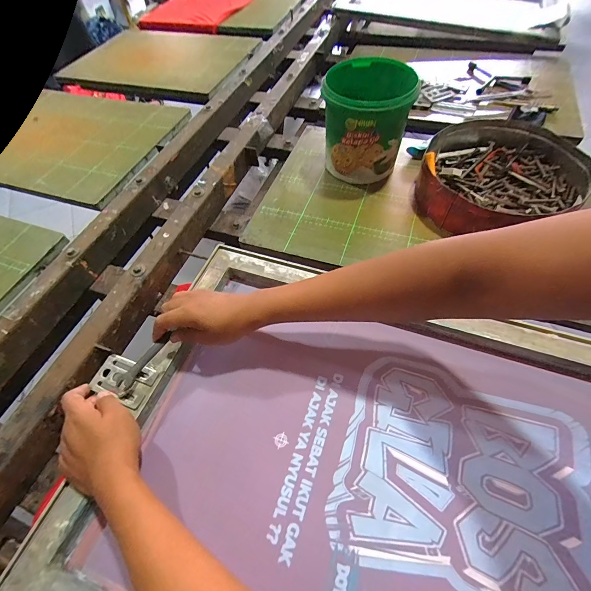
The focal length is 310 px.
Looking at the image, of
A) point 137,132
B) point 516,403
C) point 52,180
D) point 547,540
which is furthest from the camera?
point 137,132

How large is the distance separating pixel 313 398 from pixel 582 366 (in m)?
0.337

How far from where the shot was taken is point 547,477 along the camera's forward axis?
0.346 metres

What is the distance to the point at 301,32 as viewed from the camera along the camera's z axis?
1.103 m

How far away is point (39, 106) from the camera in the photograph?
87.5cm

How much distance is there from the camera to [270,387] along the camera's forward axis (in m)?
0.423

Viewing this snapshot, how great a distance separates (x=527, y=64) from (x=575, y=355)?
846mm

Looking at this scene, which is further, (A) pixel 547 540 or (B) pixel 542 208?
(B) pixel 542 208

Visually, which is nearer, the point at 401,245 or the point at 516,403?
the point at 516,403

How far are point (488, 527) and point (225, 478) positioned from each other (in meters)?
0.288

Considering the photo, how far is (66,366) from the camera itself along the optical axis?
415mm

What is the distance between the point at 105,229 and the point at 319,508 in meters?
0.561

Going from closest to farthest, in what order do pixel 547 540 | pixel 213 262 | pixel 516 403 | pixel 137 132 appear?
pixel 547 540
pixel 516 403
pixel 213 262
pixel 137 132

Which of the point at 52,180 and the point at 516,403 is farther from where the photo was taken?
the point at 52,180

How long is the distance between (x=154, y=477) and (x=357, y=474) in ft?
0.785

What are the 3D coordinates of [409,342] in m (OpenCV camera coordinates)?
(0.161, 0.067, 0.442)

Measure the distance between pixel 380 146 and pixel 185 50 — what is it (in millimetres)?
981

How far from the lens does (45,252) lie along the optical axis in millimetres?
592

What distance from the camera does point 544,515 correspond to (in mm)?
329

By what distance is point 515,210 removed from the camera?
53.2 cm

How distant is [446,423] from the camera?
38.3 cm

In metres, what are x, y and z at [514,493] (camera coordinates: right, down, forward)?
(0.238, 0.215, 0.341)

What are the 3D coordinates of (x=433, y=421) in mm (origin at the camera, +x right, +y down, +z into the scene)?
(170, 154, 386)
